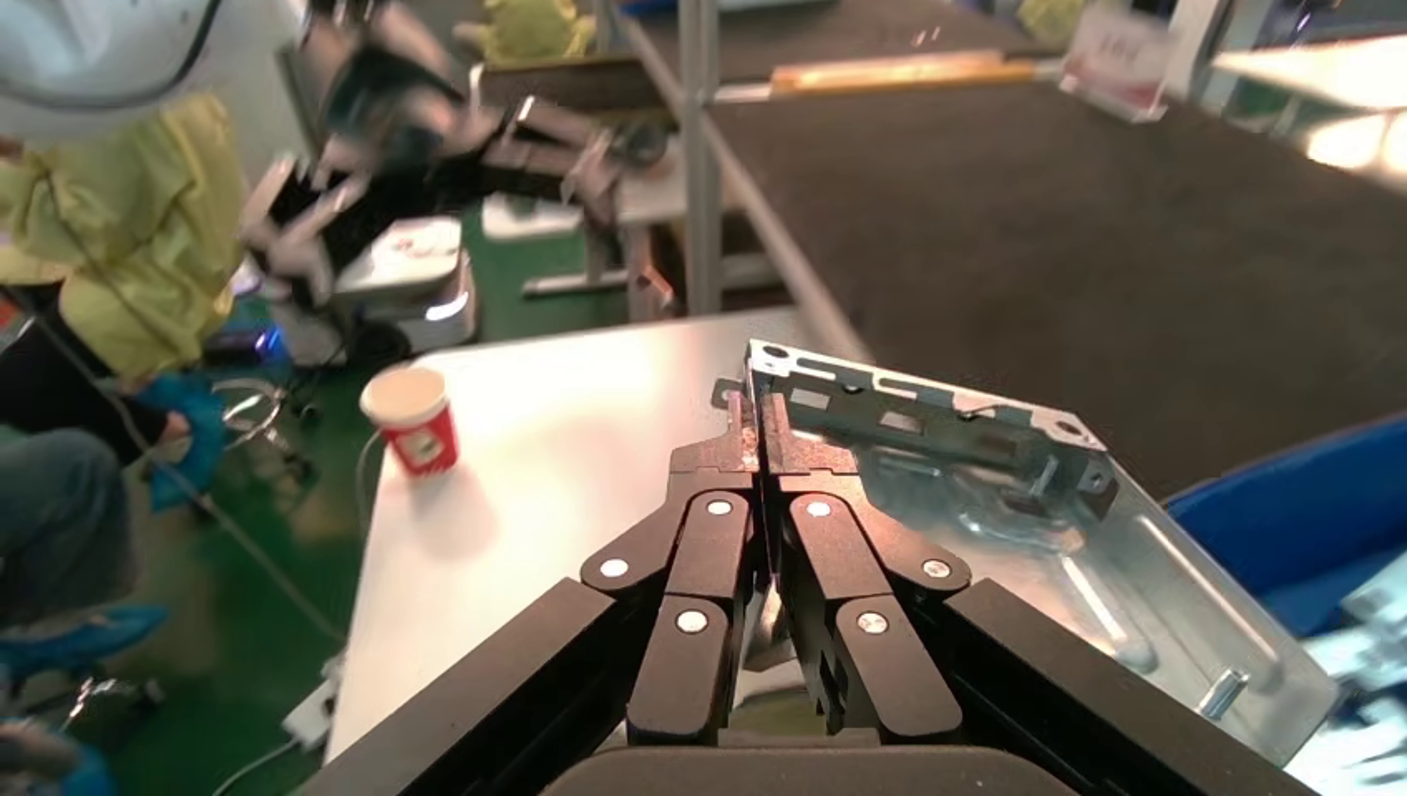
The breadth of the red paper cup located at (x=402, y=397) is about 64 mm.
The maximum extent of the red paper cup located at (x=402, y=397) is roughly 104 mm.
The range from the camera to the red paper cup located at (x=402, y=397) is 664 mm.
